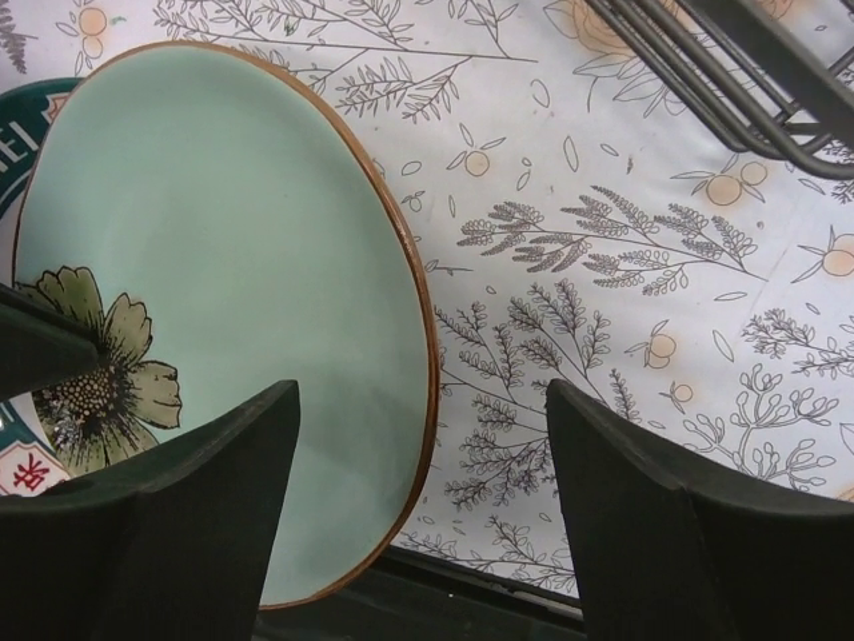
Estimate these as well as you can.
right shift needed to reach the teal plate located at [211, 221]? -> no
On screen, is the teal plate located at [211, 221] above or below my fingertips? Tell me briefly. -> The teal plate located at [211, 221] appears above the fingertips in the image.
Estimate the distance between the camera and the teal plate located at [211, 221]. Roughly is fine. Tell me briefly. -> Around 0.19 metres.
